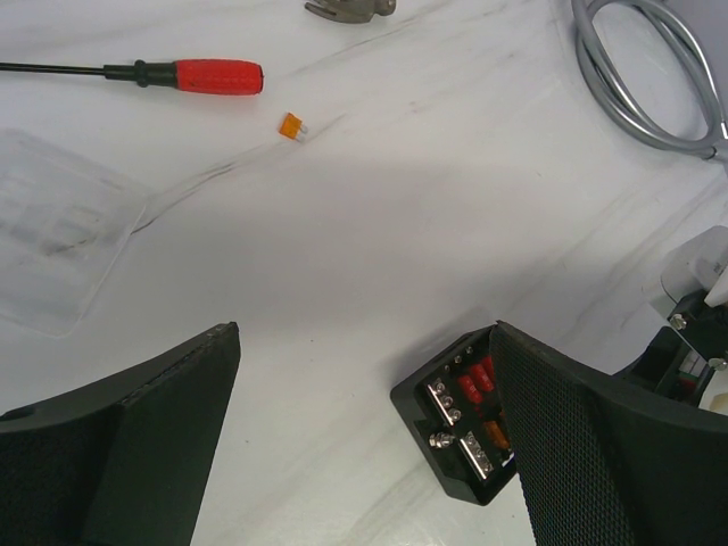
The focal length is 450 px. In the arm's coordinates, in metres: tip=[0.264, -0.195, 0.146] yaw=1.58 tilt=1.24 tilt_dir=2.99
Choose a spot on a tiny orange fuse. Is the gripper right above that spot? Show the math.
Tiny orange fuse: pixel (291, 130)
Spot straight below the gripper: (256, 371)
Error right in the picture ≈ 0.012 m
Error up in the picture ≈ 0.173 m
Picture right, in the arm's axes = (cos(yaw), sin(yaw)) = (cos(1.58), sin(1.58)) = (-0.009, 1.000)
Picture up, in the arm's axes = (-sin(yaw), cos(yaw)) = (-1.000, -0.009)
Move = error right × picture right + error up × picture up = 0.012 × (-0.009, 1.000) + 0.173 × (-1.000, -0.009) = (-0.173, 0.010) m
New position = tip + move = (0.264, -0.195) + (-0.173, 0.010) = (0.091, -0.185) m
Distance to move = √((-0.173)² + 0.010²) = 0.173 m
Lined up (within 0.02 m)? 0.173 ≥ 0.02, so no
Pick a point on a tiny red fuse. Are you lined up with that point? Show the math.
Tiny red fuse: pixel (469, 387)
Spot straight below the gripper: (256, 371)
Error right in the picture ≈ 0.130 m
Error up in the picture ≈ -0.008 m
Picture right, in the arm's axes = (cos(yaw), sin(yaw)) = (cos(1.58), sin(1.58)) = (-0.009, 1.000)
Picture up, in the arm's axes = (-sin(yaw), cos(yaw)) = (-1.000, -0.009)
Move = error right × picture right + error up × picture up = 0.130 × (-0.009, 1.000) + (-0.008) × (-1.000, -0.009) = (0.007, 0.130) m
New position = tip + move = (0.264, -0.195) + (0.007, 0.130) = (0.271, -0.065) m
Distance to move = √(0.007² + 0.130²) = 0.130 m
Lined up (within 0.02 m)? 0.130 ≥ 0.02, so no
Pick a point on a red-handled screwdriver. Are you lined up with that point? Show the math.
Red-handled screwdriver: pixel (213, 76)
Spot straight below the gripper: (256, 371)
Error right in the picture ≈ -0.047 m
Error up in the picture ≈ 0.187 m
Picture right, in the arm's axes = (cos(yaw), sin(yaw)) = (cos(1.58), sin(1.58)) = (-0.009, 1.000)
Picture up, in the arm's axes = (-sin(yaw), cos(yaw)) = (-1.000, -0.009)
Move = error right × picture right + error up × picture up = -0.047 × (-0.009, 1.000) + 0.187 × (-1.000, -0.009) = (-0.187, -0.049) m
New position = tip + move = (0.264, -0.195) + (-0.187, -0.049) = (0.077, -0.244) m
Distance to move = √((-0.187)² + (-0.049)²) = 0.193 m
Lined up (within 0.02 m)? 0.193 ≥ 0.02, so no
